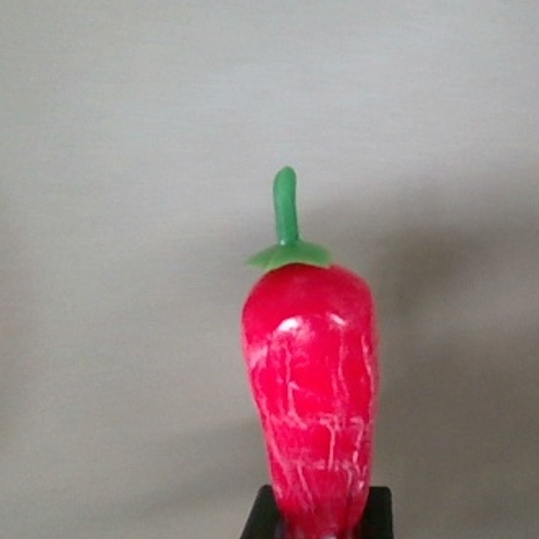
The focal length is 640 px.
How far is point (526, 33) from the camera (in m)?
0.202
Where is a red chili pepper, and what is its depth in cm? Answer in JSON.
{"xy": [309, 317], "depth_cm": 11.9}
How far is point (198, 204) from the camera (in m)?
0.218
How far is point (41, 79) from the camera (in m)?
0.212
